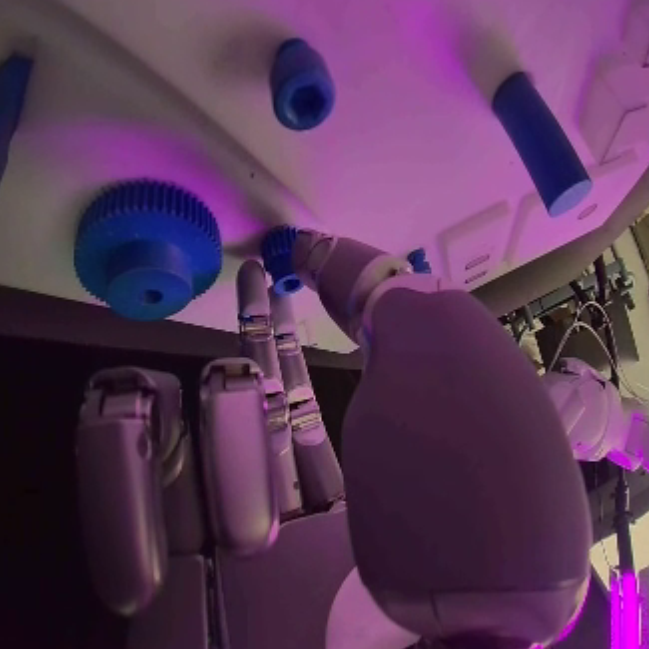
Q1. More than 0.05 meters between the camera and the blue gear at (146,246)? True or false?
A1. True.

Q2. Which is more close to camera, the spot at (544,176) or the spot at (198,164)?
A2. The spot at (544,176).

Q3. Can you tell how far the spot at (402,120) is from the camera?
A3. Roughly 0.079 meters.

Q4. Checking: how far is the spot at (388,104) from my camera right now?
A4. Roughly 0.073 meters.

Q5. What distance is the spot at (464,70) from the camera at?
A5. Roughly 0.062 meters.

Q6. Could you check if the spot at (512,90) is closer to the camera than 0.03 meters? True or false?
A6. False.

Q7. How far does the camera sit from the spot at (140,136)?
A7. Roughly 0.064 meters.

